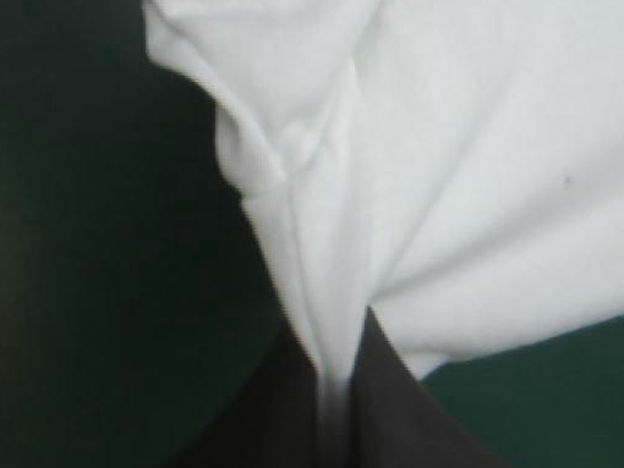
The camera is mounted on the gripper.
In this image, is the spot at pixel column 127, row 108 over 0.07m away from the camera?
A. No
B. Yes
B
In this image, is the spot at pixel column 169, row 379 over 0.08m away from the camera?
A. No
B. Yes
B
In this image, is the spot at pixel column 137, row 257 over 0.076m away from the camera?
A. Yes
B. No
A
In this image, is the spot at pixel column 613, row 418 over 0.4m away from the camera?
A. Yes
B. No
B
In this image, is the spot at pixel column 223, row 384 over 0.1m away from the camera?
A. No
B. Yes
B
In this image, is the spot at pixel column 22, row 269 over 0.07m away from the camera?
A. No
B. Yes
B
